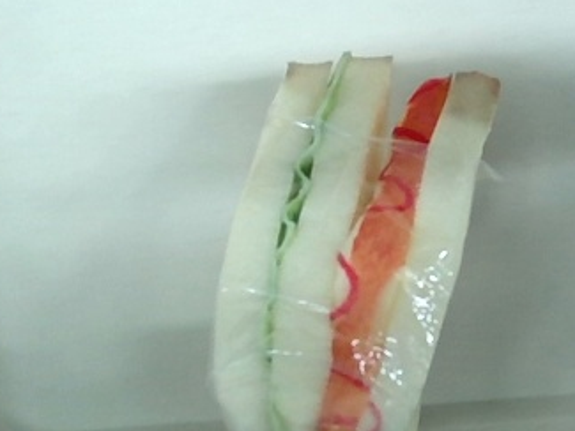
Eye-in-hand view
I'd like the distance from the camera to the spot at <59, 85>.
Close to 208 millimetres.
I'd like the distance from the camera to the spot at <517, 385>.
Close to 228 millimetres.
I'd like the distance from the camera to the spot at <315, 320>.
Close to 122 millimetres.
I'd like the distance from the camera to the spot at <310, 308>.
Close to 123 millimetres.
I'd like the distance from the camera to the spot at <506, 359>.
Close to 225 millimetres.
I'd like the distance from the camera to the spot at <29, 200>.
Close to 220 millimetres.
